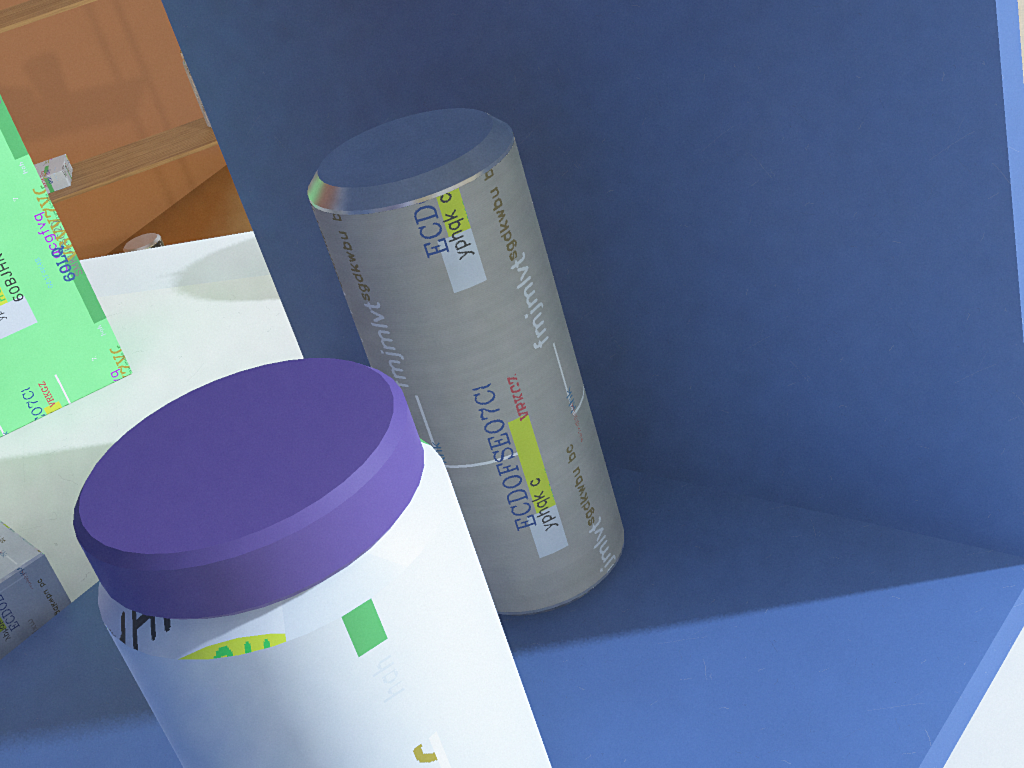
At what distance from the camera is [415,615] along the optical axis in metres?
0.244

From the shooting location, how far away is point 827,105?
307mm

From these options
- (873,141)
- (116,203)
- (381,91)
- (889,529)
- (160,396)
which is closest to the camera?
(873,141)

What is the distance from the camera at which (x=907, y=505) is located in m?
0.360

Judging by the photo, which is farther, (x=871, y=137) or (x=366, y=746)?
(x=871, y=137)

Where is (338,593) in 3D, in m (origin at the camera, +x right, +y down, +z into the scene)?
(-0.030, 0.037, 0.235)

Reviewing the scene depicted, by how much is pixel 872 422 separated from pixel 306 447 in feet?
0.555

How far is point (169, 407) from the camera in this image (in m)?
0.274

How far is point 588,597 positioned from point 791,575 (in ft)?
0.185

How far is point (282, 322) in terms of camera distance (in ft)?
2.014

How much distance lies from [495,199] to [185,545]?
4.95 inches

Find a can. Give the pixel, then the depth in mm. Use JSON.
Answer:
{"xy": [475, 343], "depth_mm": 329}

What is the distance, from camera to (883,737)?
0.308 meters

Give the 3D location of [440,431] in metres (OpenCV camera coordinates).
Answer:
(-0.018, 0.012, 0.343)

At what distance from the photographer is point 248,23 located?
41.7 cm

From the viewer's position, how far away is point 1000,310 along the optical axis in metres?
0.309

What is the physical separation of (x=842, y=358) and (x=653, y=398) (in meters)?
0.069

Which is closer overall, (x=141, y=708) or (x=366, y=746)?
(x=366, y=746)
